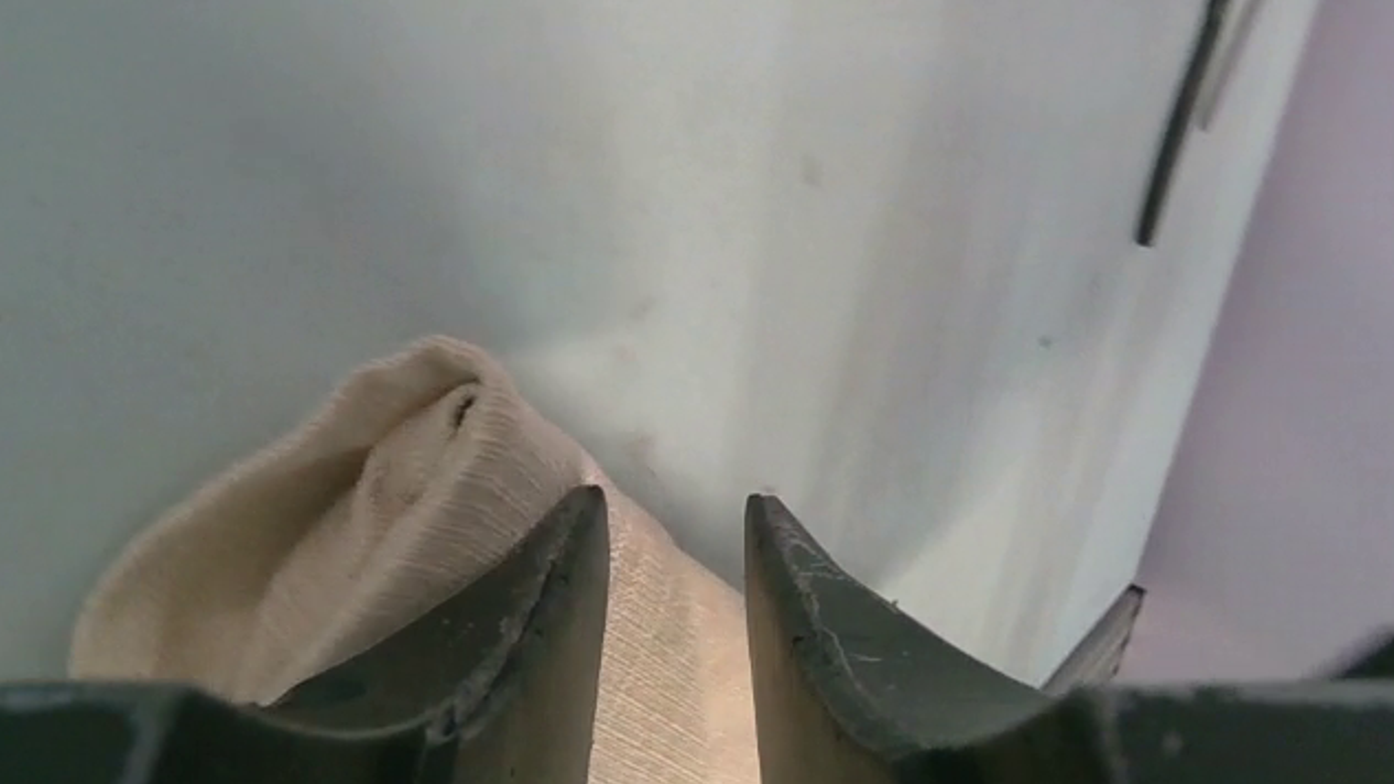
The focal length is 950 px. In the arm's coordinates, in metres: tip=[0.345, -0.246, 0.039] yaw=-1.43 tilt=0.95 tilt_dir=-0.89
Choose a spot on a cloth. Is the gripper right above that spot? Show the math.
Cloth: at (322, 545)
Going straight down, the gripper lands at: (543, 458)
Gap right in the picture ≈ -0.044 m
Gap up in the picture ≈ 0.007 m, after correcting for the viewing angle (in raw pixels, the point is below the landing spot)
Picture right, in the arm's axes = (cos(yaw), sin(yaw)) = (cos(-1.43), sin(-1.43)) = (0.140, -0.990)
Picture up, in the arm's axes = (-sin(yaw), cos(yaw)) = (0.990, 0.140)
Move = gap right · picture right + gap up · picture up = -0.044 · (0.140, -0.990) + 0.007 · (0.990, 0.140) = (0.001, 0.045) m
Goal = tip + move = (0.345, -0.246) + (0.001, 0.045) = (0.346, -0.201) m
Length of the move = √(0.001² + 0.045²) = 0.045 m
Lined up (within 0.02 m)? 0.045 ≥ 0.02, so no
